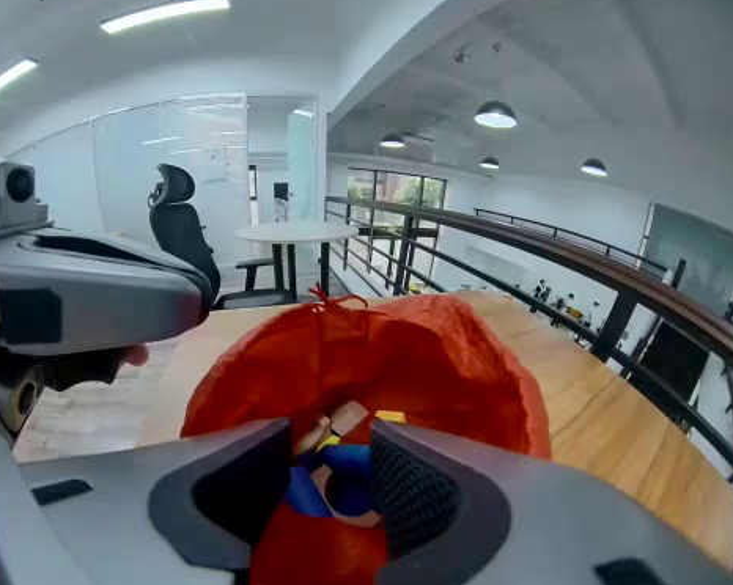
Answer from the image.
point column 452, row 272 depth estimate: 8.03 m
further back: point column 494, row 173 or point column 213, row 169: point column 494, row 173
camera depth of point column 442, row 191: 7.10 m
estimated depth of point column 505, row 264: 7.38 m
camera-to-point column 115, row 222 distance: 2.11 m
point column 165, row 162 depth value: 2.16 m
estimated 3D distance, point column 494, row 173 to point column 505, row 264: 2.86 m
